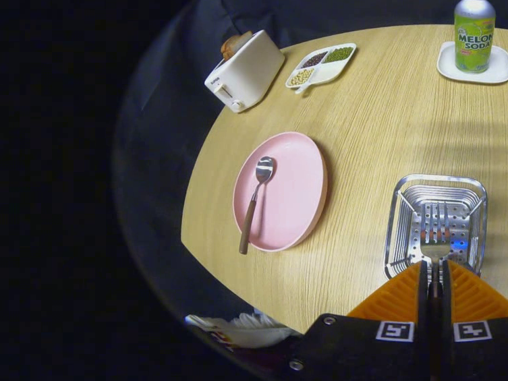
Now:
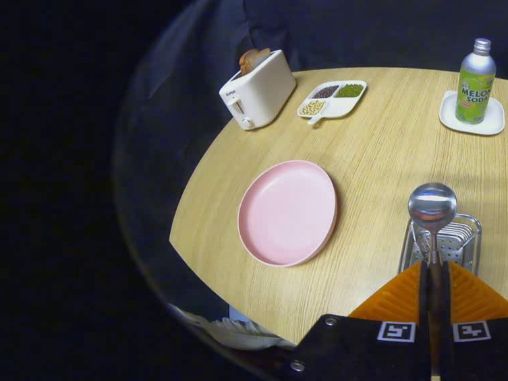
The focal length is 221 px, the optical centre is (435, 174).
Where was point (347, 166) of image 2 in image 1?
[337, 131]
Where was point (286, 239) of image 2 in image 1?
[279, 219]
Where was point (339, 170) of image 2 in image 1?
[330, 137]
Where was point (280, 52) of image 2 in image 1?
[262, 32]
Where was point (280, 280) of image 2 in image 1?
[280, 266]
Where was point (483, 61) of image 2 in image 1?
[479, 5]
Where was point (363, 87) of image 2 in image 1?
[353, 49]
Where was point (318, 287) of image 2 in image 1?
[316, 269]
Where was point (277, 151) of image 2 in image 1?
[268, 127]
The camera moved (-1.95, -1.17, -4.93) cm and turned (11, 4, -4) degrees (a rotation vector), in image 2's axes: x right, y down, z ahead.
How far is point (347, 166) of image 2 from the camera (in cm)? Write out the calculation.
Match in image 1: (337, 131)
Lens distortion: too large to triangulate
Depth by eye ≈ 38.1 cm
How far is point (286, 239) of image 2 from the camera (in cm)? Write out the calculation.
Match in image 1: (279, 219)
Lens distortion: too large to triangulate
Depth by eye ≈ 28.5 cm
